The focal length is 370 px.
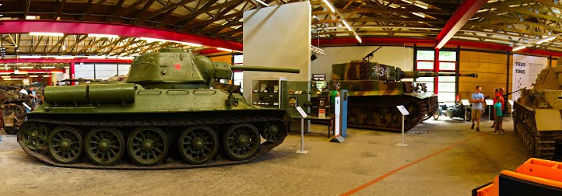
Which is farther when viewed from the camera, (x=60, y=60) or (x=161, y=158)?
(x=60, y=60)

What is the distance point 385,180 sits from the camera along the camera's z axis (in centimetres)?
560

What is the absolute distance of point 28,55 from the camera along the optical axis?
25.1 meters

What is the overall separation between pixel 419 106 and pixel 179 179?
889cm

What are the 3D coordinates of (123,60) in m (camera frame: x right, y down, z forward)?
(-11.58, -2.76, 28.08)

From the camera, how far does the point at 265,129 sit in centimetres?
735

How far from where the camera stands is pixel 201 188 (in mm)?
5257

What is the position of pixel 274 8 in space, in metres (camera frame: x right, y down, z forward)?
(-0.19, -2.84, 11.85)

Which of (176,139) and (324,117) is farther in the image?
(324,117)

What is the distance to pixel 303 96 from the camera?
10.9m

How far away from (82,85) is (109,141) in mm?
1079

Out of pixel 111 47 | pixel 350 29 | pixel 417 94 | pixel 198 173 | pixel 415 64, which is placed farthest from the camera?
pixel 111 47

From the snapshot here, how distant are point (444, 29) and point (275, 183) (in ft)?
40.1

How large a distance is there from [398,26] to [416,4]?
3.16 m

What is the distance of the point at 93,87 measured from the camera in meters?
6.64

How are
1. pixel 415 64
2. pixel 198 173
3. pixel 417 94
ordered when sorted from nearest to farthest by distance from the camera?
pixel 198 173
pixel 417 94
pixel 415 64

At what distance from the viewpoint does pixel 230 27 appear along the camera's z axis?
1843 centimetres

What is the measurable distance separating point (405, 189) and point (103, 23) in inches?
506

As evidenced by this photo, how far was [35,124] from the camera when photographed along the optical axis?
7.09m

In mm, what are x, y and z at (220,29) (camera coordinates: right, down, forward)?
(-2918, -3323, 18419)

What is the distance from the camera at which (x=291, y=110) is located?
1133cm

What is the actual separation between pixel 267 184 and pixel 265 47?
725 centimetres

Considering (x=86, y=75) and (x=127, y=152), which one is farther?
(x=86, y=75)
